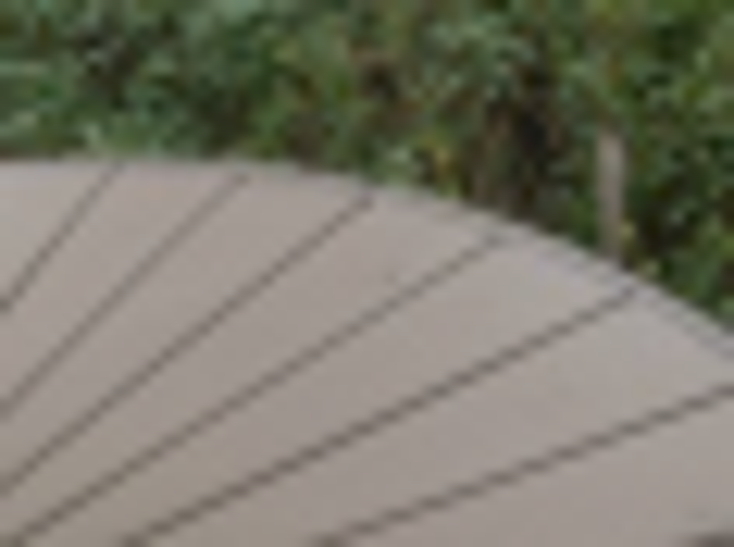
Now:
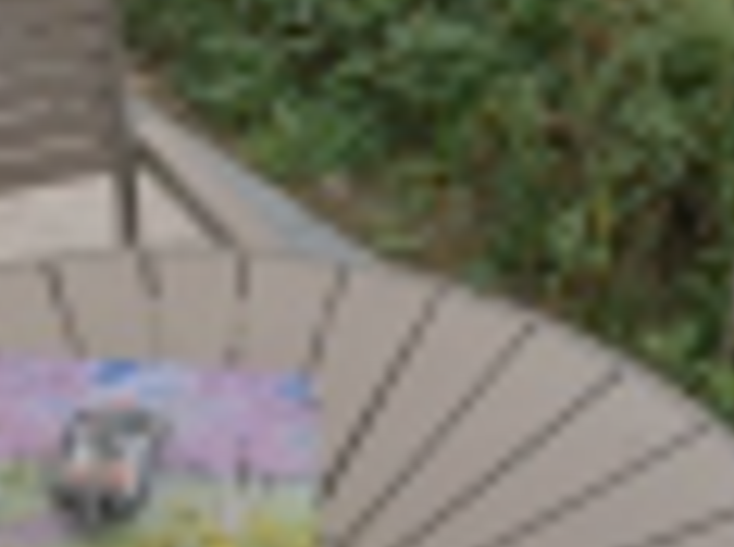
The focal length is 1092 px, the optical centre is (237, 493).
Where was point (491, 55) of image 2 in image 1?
[288, 13]
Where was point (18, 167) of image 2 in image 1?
out of view
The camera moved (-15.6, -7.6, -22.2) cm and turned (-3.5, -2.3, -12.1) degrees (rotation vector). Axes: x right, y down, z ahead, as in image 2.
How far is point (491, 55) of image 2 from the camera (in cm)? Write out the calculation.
Same point in image 1: (288, 13)
Lens distortion: too large to triangulate
Depth by eye ≈ 219.9 cm
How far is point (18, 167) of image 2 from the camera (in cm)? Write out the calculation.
Same point in image 1: out of view, so can't triangulate
Depth by eye ≈ 123.5 cm
